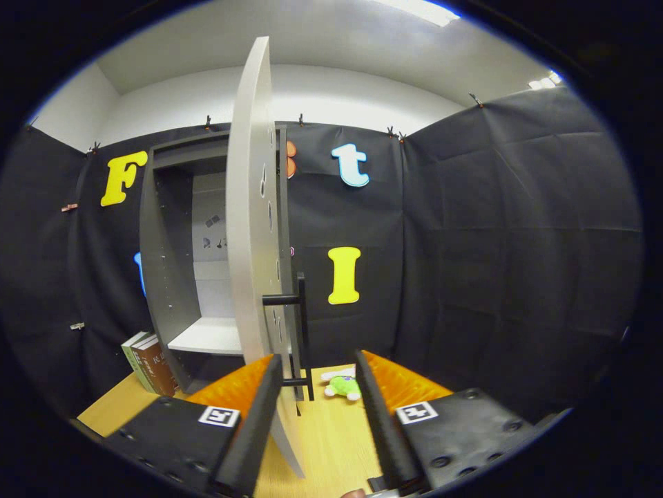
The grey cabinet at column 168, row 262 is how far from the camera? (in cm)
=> 54.1
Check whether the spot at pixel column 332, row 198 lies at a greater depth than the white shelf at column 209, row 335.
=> Yep
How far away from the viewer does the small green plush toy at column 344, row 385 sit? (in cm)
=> 58.3
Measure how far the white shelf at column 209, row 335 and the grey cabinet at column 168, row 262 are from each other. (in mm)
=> 276
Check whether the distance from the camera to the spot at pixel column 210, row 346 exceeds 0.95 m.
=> Nope
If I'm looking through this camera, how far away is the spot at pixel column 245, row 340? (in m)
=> 0.116
